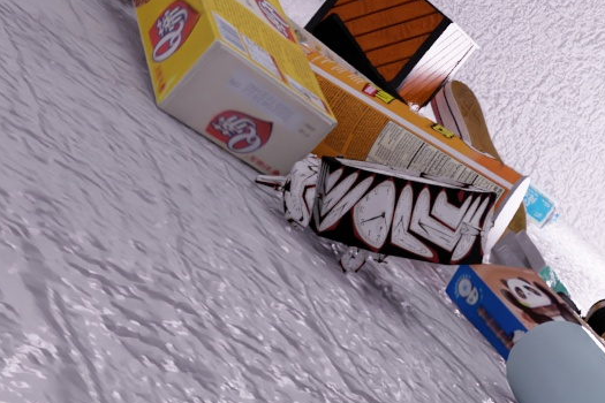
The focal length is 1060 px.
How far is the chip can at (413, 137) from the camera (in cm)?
83.4
